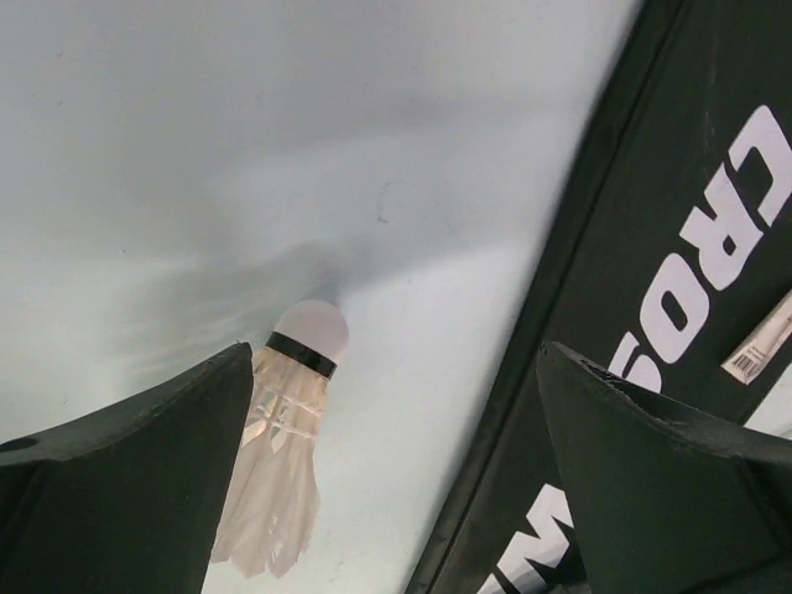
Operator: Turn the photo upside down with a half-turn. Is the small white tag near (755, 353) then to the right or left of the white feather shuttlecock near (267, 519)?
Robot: left
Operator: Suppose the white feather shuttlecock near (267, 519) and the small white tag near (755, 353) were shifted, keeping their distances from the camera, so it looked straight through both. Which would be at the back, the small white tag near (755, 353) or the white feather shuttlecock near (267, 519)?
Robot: the small white tag
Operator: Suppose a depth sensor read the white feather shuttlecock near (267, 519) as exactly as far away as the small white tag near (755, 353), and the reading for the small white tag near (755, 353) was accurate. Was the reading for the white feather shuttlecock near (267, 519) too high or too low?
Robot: too high
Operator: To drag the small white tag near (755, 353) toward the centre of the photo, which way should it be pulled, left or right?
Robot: left
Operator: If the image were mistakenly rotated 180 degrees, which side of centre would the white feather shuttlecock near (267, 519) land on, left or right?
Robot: right
